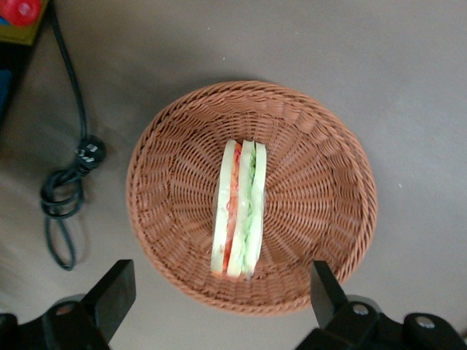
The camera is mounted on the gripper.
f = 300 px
Query: As seen in the picture, which way should the gripper move horizontally to close the gap between itself and the basket located at (x=315, y=187)?
Result: right
Query: which way does the sandwich need to move to get to the basket located at (x=315, y=187)? left or right?
Result: right
Query: Say the robot moves its gripper 33 cm forward in the direction it's pointing. Would the fingertips end up past where they'd be level with the sandwich?
Result: yep
